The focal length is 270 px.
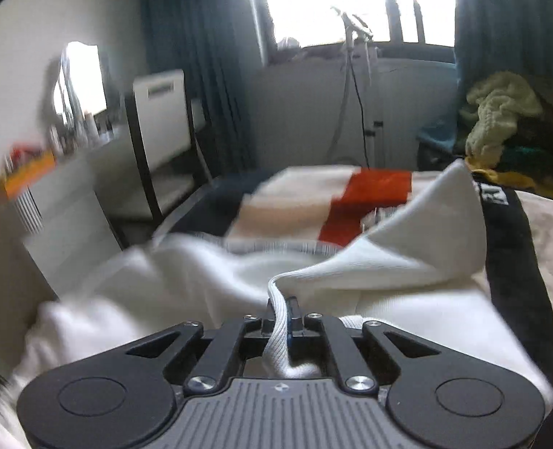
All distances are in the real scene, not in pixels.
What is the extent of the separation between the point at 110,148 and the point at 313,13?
50.70 inches

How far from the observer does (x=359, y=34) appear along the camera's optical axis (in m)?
0.849

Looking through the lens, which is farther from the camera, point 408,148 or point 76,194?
point 408,148

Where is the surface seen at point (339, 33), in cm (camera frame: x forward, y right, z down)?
(119.8, 33.6, -107.0)

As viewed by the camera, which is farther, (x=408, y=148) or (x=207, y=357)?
(x=408, y=148)

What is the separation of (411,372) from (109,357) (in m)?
0.088

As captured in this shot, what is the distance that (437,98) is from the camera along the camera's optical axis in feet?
3.491

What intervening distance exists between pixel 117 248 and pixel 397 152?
1.406m

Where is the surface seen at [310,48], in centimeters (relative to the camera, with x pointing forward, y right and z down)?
(126.6, 18.1, -98.6)

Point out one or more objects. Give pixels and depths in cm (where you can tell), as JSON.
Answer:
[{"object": "white radiator", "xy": [409, 111], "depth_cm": 116.3}, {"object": "white garment", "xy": [388, 263], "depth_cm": 17.7}, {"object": "cluttered desk", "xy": [44, 169]}]

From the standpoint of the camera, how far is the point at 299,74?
1306mm

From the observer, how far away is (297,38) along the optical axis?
1300 mm

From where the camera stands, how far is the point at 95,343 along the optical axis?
0.550 feet

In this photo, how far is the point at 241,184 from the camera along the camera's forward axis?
404 mm

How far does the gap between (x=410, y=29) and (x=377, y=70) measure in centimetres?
38.3

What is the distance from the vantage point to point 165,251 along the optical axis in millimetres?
241

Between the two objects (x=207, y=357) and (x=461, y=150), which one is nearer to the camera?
(x=207, y=357)

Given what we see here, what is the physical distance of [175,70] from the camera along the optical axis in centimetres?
139.5
